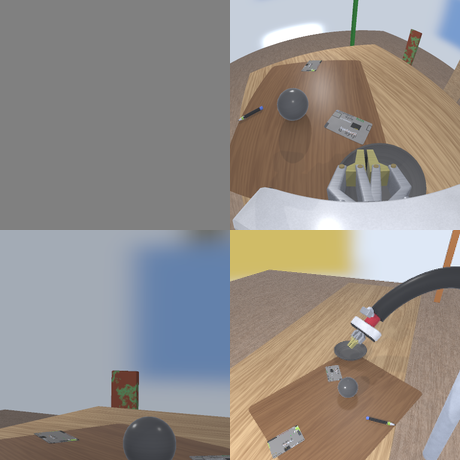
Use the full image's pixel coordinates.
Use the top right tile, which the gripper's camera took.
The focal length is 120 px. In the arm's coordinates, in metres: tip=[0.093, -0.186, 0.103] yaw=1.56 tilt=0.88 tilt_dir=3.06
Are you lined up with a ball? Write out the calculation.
Ball: pixel (293, 104)
Spot straight below the gripper: (358, 170)
Error right in the image ≈ -0.122 m
Error up in the image ≈ 0.091 m
Image right, in the arm's axes = (cos(yaw), sin(yaw)) = (cos(1.56), sin(1.56)) = (0.011, 1.000)
Image up, in the arm's axes = (-sin(yaw), cos(yaw)) = (-1.000, 0.011)
Move = error right × image right + error up × image up = -0.122 × (0.011, 1.000) + 0.091 × (-1.000, 0.011) = (-0.092, -0.121) m
Goal = tip + move = (0.093, -0.186) + (-0.092, -0.121) = (0.001, -0.307) m
Distance to move = √((-0.092)² + (-0.121)²) = 0.152 m
Lined up (within 0.02 m)? 0.152 ≥ 0.02, so no
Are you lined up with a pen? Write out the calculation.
Pen: pixel (251, 113)
Spot straight below the gripper: (358, 170)
Error right in the image ≈ -0.271 m
Error up in the image ≈ 0.099 m
Image right, in the arm's axes = (cos(yaw), sin(yaw)) = (cos(1.56), sin(1.56)) = (0.011, 1.000)
Image up, in the arm's axes = (-sin(yaw), cos(yaw)) = (-1.000, 0.011)
Move = error right × image right + error up × image up = -0.271 × (0.011, 1.000) + 0.099 × (-1.000, 0.011) = (-0.102, -0.270) m
Goal = tip + move = (0.093, -0.186) + (-0.102, -0.270) = (-0.009, -0.456) m
Distance to move = √((-0.102)² + (-0.270)²) = 0.289 m
Lined up (within 0.02 m)? 0.289 ≥ 0.02, so no
